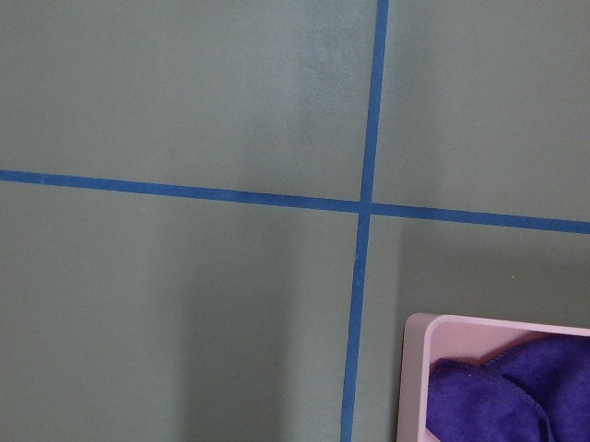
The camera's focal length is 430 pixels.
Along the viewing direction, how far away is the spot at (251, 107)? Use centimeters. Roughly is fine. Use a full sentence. The spot at (251, 107) has a depth from the camera of 38 cm.
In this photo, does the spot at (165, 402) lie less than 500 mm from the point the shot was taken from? yes
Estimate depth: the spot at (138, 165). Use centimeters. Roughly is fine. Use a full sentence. The camera is separated from the spot at (138, 165) by 38 cm.
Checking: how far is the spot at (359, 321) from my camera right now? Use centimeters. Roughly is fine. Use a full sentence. The distance between the lens and the spot at (359, 321) is 36 cm.
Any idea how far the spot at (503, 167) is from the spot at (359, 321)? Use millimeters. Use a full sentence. A string stretched from the spot at (503, 167) to the spot at (359, 321) would measure 181 mm.
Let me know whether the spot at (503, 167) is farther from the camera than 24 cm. yes
